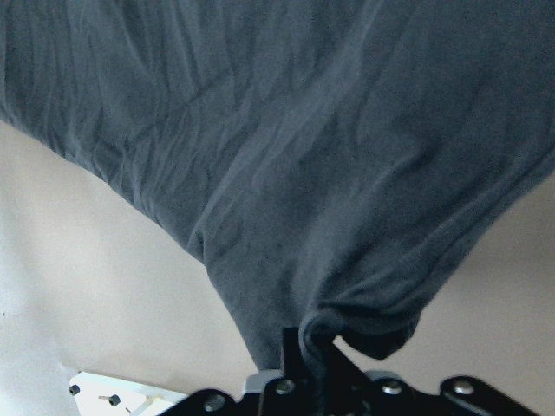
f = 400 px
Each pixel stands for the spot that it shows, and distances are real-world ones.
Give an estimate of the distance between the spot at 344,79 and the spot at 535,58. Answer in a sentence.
Taking depth into account, the spot at 344,79 and the spot at 535,58 are 78 millimetres apart.
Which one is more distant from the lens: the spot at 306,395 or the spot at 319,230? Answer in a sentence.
Between the spot at 306,395 and the spot at 319,230, the one lying at greater depth is the spot at 319,230.
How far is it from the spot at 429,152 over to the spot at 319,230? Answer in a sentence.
The actual distance between the spot at 429,152 and the spot at 319,230 is close to 62 millimetres.
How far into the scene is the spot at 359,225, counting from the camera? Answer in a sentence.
The photo places the spot at 359,225 at a depth of 177 millimetres.
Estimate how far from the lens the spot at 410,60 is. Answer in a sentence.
The distance from the camera to the spot at 410,60 is 178 millimetres.
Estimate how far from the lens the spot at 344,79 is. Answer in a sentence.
The spot at 344,79 has a depth from the camera of 191 millimetres.
